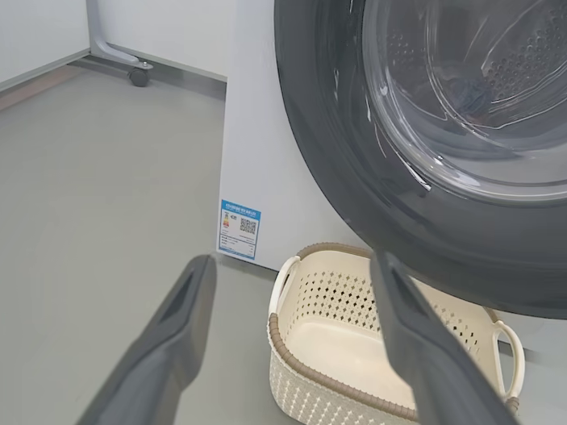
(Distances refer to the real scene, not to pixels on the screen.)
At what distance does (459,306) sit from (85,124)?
0.798 m

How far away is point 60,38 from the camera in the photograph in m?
0.875

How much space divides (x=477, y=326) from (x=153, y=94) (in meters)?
0.876

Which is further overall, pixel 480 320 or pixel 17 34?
pixel 17 34

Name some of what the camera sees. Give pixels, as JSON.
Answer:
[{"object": "basket", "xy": [327, 372]}, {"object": "glass", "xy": [478, 95]}]

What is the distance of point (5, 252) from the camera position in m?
0.585

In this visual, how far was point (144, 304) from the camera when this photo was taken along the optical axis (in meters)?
0.555

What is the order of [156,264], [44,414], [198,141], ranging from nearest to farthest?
[44,414], [156,264], [198,141]

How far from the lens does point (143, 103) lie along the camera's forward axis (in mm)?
960

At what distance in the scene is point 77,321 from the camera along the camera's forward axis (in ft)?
1.715

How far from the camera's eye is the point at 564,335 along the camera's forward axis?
61.0cm

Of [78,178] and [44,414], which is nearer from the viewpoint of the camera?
[44,414]

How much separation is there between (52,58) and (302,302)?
31.80 inches

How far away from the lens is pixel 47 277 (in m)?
0.562

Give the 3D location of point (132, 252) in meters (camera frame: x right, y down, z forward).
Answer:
(-0.233, 0.061, 0.618)

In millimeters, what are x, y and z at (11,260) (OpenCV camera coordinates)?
(-396, 71, 576)

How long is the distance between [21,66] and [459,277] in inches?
36.87

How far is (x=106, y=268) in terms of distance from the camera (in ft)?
1.933
